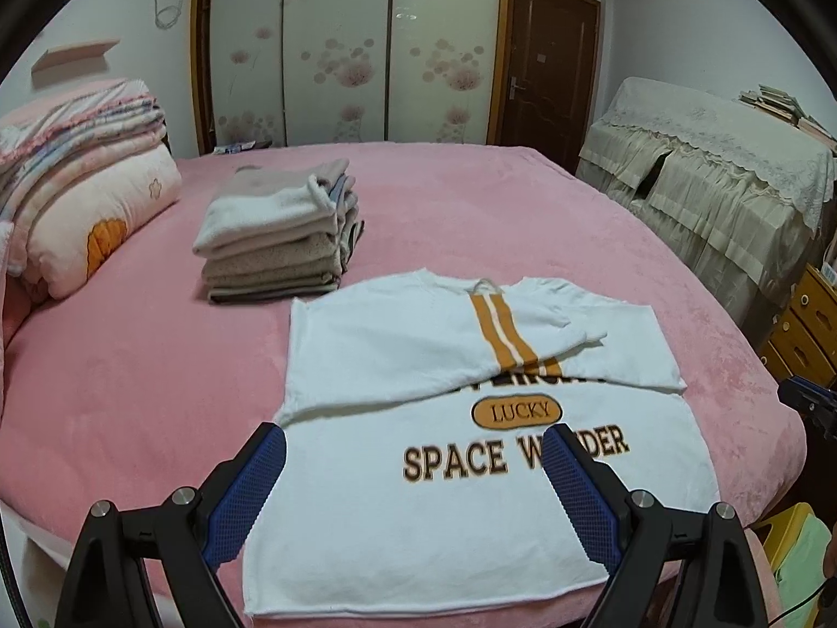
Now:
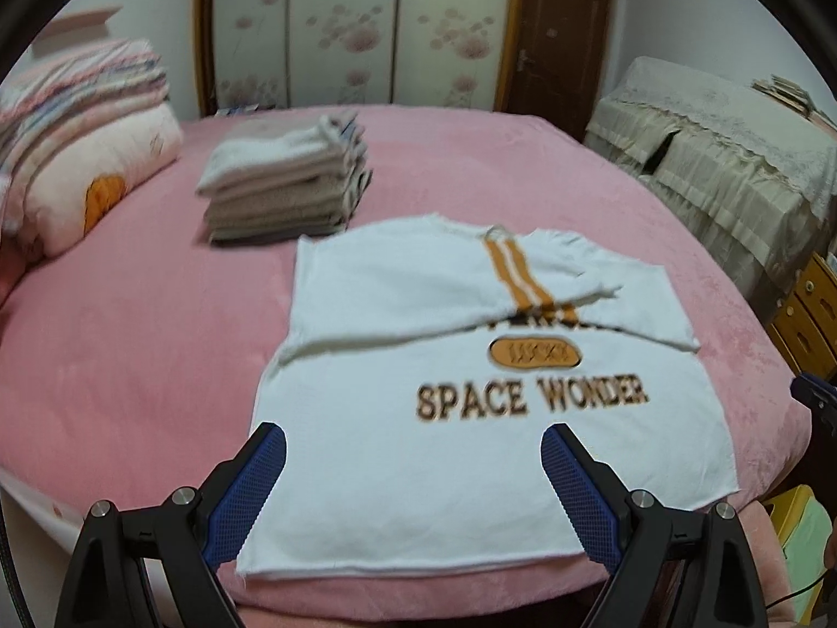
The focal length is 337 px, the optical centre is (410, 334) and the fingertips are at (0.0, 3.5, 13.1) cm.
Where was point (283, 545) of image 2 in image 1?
[286, 591]
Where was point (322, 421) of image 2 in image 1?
[317, 483]
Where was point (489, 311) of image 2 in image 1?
[472, 372]
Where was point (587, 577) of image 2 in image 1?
[567, 615]
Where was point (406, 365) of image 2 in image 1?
[394, 428]
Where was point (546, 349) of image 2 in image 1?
[527, 407]
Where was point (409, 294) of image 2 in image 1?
[397, 357]
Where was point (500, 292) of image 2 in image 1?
[484, 352]
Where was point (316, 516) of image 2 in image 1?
[315, 567]
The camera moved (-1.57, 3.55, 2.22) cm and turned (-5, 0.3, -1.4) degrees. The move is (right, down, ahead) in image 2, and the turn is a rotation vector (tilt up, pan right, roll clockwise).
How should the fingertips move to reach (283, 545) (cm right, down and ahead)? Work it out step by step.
Same point in image 1: (286, 591)
Lens distortion: too large to triangulate
Depth ≈ 19.0 cm
Right of the camera ≈ -8.9 cm
Down from the camera ≈ 14.8 cm
Offset = (right, down, depth) − fingertips = (-8.9, 14.8, 19.0) − (0.0, 3.5, 13.1) = (-8.9, 11.3, 5.9) cm
Is that point where the fingertips would close? no
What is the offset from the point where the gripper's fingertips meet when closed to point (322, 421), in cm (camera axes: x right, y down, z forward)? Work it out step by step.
Same point in image 1: (317, 483)
Lens distortion: too large to triangulate
Depth ≈ 25.6 cm
Right of the camera ≈ -7.0 cm
Down from the camera ≈ 6.9 cm
Offset = (right, down, depth) − fingertips = (-7.0, 6.9, 25.6) − (0.0, 3.5, 13.1) = (-7.0, 3.4, 12.5) cm
Is that point where the fingertips would close? no
